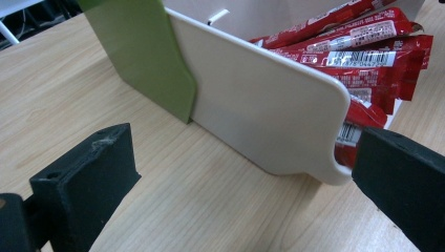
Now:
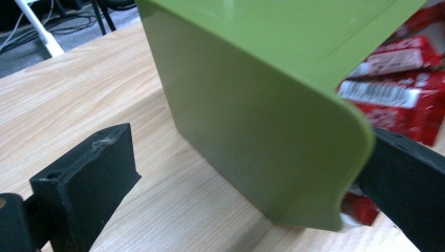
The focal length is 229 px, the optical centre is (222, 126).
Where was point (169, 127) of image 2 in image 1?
[115, 78]
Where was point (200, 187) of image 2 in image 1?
[137, 112]
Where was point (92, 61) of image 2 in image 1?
[53, 41]
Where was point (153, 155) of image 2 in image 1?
[102, 97]
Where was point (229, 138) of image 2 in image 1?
[136, 54]
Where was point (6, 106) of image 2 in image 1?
out of view
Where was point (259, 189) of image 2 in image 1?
[166, 92]
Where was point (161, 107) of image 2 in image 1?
[109, 66]
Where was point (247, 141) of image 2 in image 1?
[141, 48]
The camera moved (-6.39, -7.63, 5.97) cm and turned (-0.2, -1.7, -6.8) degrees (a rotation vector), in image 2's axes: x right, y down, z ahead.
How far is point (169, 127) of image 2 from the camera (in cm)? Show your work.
Match in image 1: (115, 78)
Lens distortion: small
With the camera's turn undone = (115, 78) rotated by (0.2, 1.7, 6.8) degrees = (129, 66)
Disparity in y = 66 − 127 = -61 px
Pixels from centre = 66 − 126 = -60 px
Depth = (focal length × move down − pixels from centre × move ahead) / disparity = (229 × (-7.63) − (-60) × 5.97) / (-61) = (-1747.27 − (-358.2)) / (-61) = -1389.07 / (-61) = 22.8 cm
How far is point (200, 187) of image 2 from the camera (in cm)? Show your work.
Match in image 1: (137, 112)
Lens distortion: small
With the camera's turn undone = (137, 112) rotated by (0.2, 1.7, 6.8) degrees = (147, 102)
Disparity in y = 102 − 187 = -85 px
Pixels from centre = 102 − 126 = -24 px
Depth = (focal length × move down − pixels from centre × move ahead) / disparity = (229 × (-7.63) − (-24) × 5.97) / (-85) = (-1747.27 − (-143.28)) / (-85) = -1603.99 / (-85) = 18.9 cm
